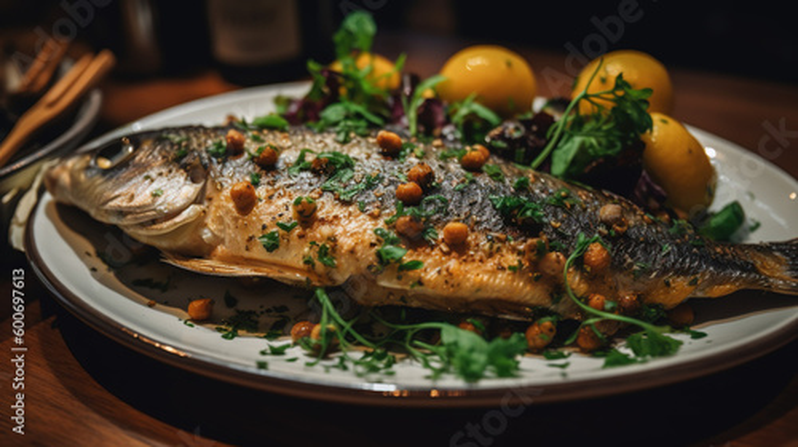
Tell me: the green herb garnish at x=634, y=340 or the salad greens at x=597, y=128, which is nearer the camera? the green herb garnish
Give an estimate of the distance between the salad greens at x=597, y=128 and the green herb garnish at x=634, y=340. 138 mm
